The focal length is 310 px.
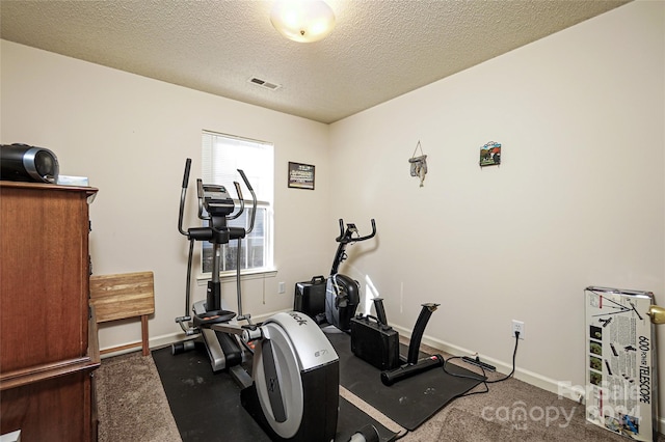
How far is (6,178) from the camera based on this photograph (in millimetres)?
1102

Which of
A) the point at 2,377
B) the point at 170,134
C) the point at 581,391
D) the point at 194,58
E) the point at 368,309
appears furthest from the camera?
the point at 368,309

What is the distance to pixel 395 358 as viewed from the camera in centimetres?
243

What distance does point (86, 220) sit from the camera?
1149 millimetres

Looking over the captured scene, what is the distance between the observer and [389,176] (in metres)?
3.37

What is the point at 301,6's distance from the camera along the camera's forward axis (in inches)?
67.4

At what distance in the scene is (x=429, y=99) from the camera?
2963 millimetres

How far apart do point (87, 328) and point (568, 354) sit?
2735mm

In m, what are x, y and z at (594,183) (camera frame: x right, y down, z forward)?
(1.69, -0.24, 2.00)

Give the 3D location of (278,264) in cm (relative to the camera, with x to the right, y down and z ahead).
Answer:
(-65, 52, 374)

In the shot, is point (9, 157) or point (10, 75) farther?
point (10, 75)

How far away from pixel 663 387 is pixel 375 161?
9.11 ft

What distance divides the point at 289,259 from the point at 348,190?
3.73ft

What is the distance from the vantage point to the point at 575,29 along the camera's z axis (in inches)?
81.1

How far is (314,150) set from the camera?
13.3ft

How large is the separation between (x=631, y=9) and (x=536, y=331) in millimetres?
2129

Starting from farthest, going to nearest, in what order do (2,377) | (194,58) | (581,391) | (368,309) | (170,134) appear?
(368,309) → (170,134) → (194,58) → (581,391) → (2,377)

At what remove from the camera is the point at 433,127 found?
293cm

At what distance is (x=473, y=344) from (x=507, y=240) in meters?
0.95

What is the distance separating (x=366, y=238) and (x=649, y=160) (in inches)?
85.1

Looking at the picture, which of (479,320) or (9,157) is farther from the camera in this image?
(479,320)

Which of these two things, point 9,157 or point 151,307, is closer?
point 9,157

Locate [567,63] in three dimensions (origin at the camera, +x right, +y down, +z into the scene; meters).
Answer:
(1.60, -1.07, 2.10)
